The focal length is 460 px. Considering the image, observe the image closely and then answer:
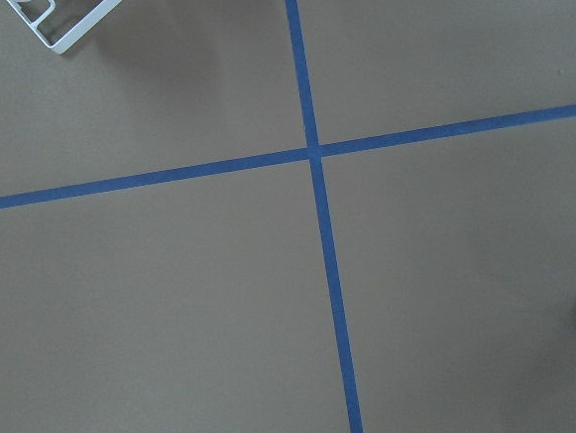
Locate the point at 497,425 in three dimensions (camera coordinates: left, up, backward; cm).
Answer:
(-16.7, -16.7, -36.2)

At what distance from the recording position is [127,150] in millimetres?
397

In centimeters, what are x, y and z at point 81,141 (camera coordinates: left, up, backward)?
(17.7, 6.4, -40.1)

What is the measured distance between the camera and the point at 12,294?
0.401 metres

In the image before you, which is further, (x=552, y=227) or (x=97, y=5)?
(x=97, y=5)

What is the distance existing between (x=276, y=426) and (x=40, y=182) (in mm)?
288

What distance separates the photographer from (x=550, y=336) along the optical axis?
1.186 feet

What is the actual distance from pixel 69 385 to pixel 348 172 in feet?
0.972

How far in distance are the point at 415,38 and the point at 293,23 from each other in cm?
10.2

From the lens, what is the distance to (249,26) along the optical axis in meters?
0.392

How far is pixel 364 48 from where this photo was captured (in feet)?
1.257

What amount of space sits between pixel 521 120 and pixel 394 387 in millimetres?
240

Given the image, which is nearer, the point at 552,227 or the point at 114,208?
the point at 552,227

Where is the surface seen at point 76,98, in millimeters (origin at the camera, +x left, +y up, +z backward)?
(182, 101, -403)

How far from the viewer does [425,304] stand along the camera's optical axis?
370 millimetres

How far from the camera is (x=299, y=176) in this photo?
1.258 ft

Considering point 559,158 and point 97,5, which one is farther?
point 97,5

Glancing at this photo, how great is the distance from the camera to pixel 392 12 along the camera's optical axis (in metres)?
0.382

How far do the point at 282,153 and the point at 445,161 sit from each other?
0.440 ft

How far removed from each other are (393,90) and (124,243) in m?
0.259

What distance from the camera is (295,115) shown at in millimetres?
386
